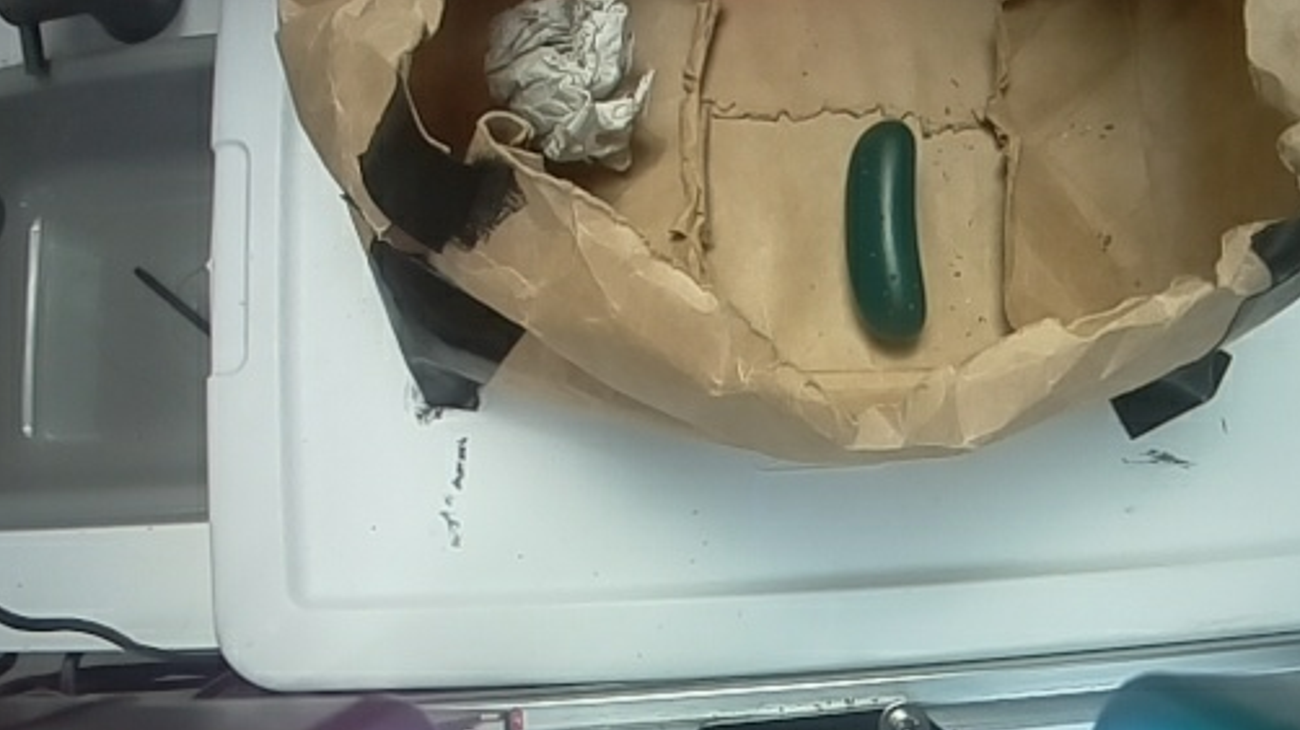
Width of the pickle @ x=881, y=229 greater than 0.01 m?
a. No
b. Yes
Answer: b.
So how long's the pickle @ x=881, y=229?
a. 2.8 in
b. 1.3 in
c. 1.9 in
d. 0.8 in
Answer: a.
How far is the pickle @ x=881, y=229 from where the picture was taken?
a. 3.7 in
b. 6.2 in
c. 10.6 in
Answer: c.
